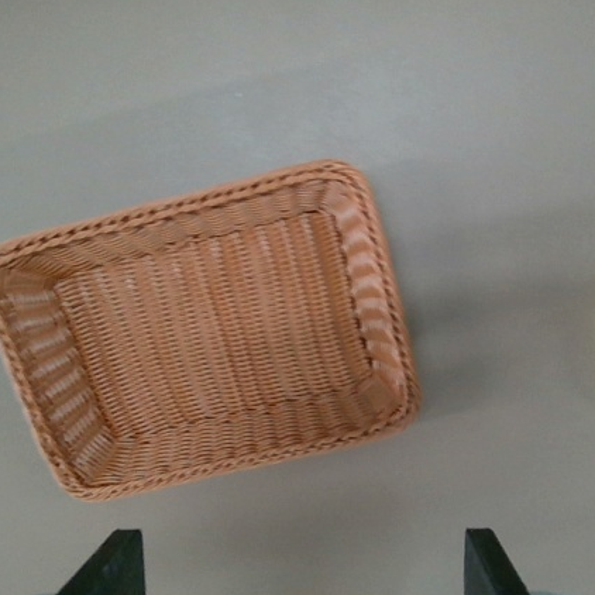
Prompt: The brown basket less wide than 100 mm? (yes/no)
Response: no

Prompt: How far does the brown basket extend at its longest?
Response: 345 mm

